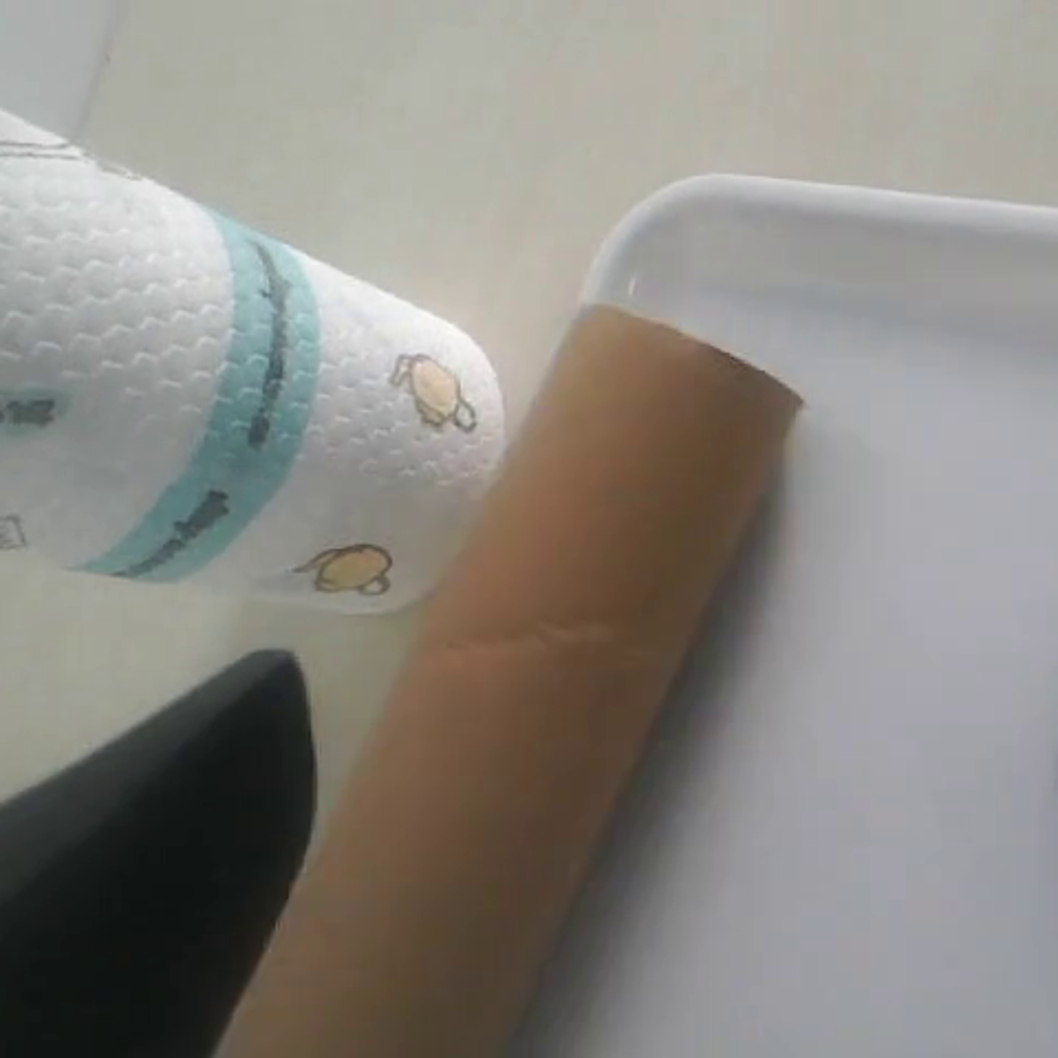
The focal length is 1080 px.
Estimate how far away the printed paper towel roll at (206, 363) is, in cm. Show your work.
Actual span ≈ 7.5 cm
Opposite edges: (108, 574), (265, 238)
Span in pixels = √((265 - 108)² + (574 - 238)²) = 371 px
Distance from the camera = focal length · actual span / span in pixels = 1080 · 7.5 / 371 = 21.8 cm
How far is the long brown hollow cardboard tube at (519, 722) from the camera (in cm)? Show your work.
Actual span ≈ 4.8 cm
Opposite edges: (406, 670), (628, 772)
Span in pixels = √((628 - 406)² + (772 - 670)²) = 244 px
Distance from the camera = focal length · actual span / span in pixels = 1080 · 4.8 / 244 = 21.2 cm
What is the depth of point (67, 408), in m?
0.186
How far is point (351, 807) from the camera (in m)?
0.211
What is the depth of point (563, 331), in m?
0.270
